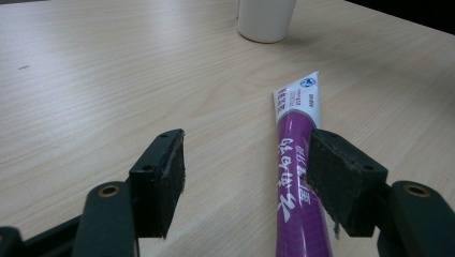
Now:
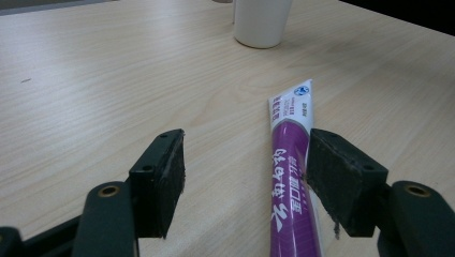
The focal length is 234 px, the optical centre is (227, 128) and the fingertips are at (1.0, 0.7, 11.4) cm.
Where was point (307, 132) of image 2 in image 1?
[314, 122]
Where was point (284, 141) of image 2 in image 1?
[291, 131]
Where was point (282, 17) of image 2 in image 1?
[287, 14]
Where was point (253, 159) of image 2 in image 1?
[258, 150]
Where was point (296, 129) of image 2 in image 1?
[303, 119]
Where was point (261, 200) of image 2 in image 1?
[265, 192]
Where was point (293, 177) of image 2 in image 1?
[300, 167]
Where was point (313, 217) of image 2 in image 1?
[321, 210]
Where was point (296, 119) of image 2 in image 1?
[303, 109]
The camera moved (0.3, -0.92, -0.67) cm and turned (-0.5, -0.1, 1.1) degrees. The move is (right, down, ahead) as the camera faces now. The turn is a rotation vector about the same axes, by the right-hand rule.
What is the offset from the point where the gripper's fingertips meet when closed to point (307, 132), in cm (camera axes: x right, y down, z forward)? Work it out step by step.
Match in image 1: (314, 122)
Lens distortion: small
Corrected for the turn = (314, 122) rotated by (0.5, 0.1, -1.1) degrees = (314, 118)
Parallax in y = 118 - 132 = -14 px
Pixels from centre = 118 - 128 = -10 px
Depth = (focal length * move down - pixels from centre * move ahead) / parallax = (234 * (-0.92) - (-10) * (-0.67)) / (-14) = (-215.28 - 6.7) / (-14) = -221.98 / (-14) = 15.9 cm
Right of the camera = (x - centre x) * depth / focal length = (307 - 227) * 15.9 / 234 = 5.4 cm
Down from the camera = (y - centre y) * depth / focal length = (132 - 128) * 15.9 / 234 = 0.3 cm
From the fingertips = (right, down, depth) - fingertips = (5.4, 0.3, 15.9) - (1.0, 0.7, 11.4) = (4.4, -0.4, 4.5) cm
Between the fingers? no
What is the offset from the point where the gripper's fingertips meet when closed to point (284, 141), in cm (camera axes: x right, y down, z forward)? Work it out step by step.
Match in image 1: (291, 131)
Lens distortion: small
Corrected for the turn = (291, 131) rotated by (0.5, 0.1, -1.1) degrees = (291, 128)
Parallax in y = 128 - 141 = -13 px
Pixels from centre = 128 - 128 = 0 px
Depth = (focal length * move down - pixels from centre * move ahead) / parallax = (234 * (-0.92) - 0 * (-0.67)) / (-13) = (-215.28 - 0) / (-13) = -215.28 / (-13) = 16.6 cm
Right of the camera = (x - centre x) * depth / focal length = (284 - 227) * 16.6 / 234 = 4.0 cm
Down from the camera = (y - centre y) * depth / focal length = (141 - 128) * 16.6 / 234 = 0.9 cm
From the fingertips = (right, down, depth) - fingertips = (4.0, 0.9, 16.6) - (1.0, 0.7, 11.4) = (3.0, 0.2, 5.2) cm
Between the fingers? no
